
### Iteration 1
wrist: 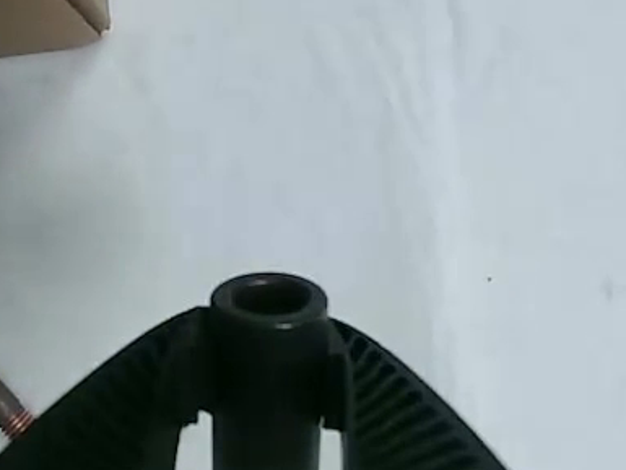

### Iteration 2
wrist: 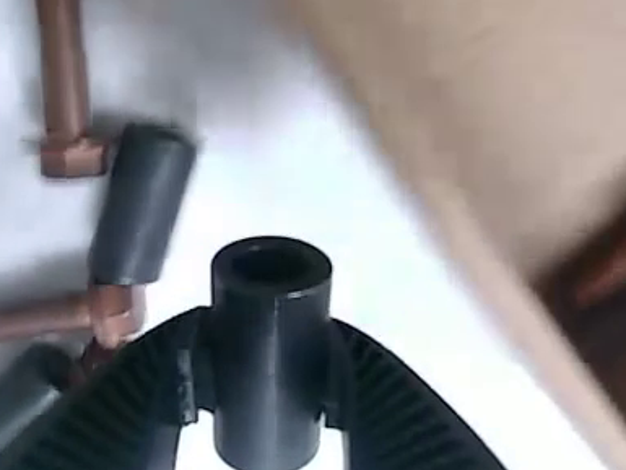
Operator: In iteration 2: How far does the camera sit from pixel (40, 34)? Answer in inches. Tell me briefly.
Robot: Roughly 5.9 inches from the viewpoint.
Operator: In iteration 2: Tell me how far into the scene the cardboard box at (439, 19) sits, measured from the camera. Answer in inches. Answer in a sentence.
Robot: The depth is 6.5 inches.
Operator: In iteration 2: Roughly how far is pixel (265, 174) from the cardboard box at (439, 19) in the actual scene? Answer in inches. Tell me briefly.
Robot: About 2.1 inches.
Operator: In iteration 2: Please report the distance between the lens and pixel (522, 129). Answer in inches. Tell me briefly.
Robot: 6.9 inches from the camera.
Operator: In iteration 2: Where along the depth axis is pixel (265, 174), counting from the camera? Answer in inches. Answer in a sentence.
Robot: It's roughly 6.8 inches from the lens.
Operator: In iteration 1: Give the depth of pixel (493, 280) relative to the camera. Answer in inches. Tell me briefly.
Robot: 8.7 inches from the camera.
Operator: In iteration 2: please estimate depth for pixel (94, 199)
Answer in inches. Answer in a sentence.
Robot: It's roughly 6.7 inches from the lens.
